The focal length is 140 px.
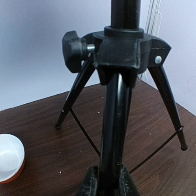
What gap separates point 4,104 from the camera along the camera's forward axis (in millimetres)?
400

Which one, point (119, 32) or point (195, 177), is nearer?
point (119, 32)

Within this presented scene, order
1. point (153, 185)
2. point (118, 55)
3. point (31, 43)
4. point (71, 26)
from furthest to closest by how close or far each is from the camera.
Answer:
point (71, 26), point (31, 43), point (153, 185), point (118, 55)

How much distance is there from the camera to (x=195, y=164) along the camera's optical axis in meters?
0.276

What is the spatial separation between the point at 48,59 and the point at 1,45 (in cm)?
16.6

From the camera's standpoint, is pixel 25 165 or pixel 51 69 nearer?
pixel 25 165

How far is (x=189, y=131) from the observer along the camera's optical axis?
0.382 meters

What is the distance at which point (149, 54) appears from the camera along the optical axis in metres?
0.082

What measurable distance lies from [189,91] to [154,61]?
56.1 cm

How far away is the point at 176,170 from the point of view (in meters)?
0.269

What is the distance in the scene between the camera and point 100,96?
0.509 meters

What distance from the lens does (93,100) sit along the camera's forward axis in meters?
0.487

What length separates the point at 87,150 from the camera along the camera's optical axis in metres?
0.317

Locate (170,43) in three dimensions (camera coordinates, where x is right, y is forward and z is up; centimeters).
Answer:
(32.6, 53.3, 25.0)

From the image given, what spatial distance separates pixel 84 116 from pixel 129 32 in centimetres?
36.3

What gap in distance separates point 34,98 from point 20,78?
9.2 cm

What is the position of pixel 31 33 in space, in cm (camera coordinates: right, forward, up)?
(-20.2, 35.5, 19.5)
